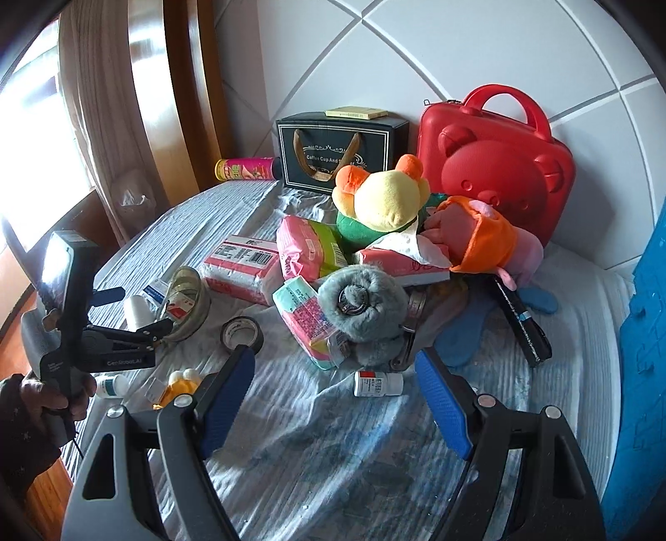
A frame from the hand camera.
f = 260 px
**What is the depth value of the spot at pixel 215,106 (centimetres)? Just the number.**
56.4

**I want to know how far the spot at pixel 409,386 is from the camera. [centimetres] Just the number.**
25.5

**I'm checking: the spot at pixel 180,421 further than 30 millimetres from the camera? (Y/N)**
Y

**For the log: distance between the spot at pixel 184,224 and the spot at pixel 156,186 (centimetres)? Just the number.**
89.4

